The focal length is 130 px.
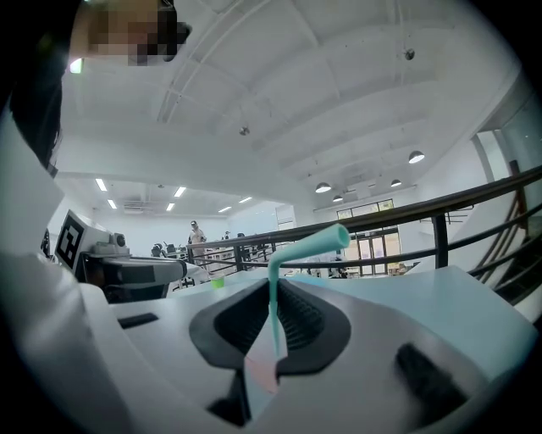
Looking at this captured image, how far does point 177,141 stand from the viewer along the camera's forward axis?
224.4cm

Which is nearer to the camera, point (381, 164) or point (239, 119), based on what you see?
point (239, 119)

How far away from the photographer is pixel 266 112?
8.570ft

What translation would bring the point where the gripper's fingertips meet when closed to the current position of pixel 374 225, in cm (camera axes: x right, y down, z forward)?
(50.6, -0.7, 41.3)

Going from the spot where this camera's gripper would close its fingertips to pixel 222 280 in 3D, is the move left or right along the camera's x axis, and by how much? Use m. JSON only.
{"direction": "left", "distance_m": 0.243}

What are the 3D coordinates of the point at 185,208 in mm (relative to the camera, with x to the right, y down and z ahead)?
(-4496, -386, 5897)

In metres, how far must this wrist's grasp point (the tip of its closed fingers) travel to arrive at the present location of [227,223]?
7.399

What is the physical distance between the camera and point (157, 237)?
16.768ft

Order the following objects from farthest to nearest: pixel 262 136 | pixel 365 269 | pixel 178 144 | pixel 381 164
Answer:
pixel 365 269 → pixel 381 164 → pixel 262 136 → pixel 178 144

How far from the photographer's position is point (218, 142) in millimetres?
3056

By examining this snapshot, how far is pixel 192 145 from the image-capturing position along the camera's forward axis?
2542 mm

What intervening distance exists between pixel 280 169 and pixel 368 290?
206.64 inches

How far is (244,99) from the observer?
214.3 cm

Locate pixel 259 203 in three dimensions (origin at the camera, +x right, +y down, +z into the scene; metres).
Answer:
(-0.618, -0.686, 6.498)

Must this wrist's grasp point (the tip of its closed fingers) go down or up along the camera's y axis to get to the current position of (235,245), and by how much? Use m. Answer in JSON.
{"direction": "down", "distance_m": 0.228}

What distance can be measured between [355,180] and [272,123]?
5327 millimetres

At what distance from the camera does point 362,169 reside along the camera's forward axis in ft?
17.570

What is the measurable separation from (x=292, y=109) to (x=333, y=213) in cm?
566.8

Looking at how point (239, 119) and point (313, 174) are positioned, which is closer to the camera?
point (239, 119)

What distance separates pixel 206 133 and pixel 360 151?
547.9 cm

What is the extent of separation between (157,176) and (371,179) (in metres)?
8.291

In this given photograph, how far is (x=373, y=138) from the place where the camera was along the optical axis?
342.0cm

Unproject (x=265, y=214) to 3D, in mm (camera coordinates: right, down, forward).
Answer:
(-303, -115, 6315)

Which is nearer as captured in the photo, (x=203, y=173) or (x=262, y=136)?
(x=203, y=173)

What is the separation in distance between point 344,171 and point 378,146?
6.485 feet

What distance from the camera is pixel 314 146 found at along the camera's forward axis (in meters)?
4.115

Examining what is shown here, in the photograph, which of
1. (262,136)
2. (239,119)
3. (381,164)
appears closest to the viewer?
(239,119)
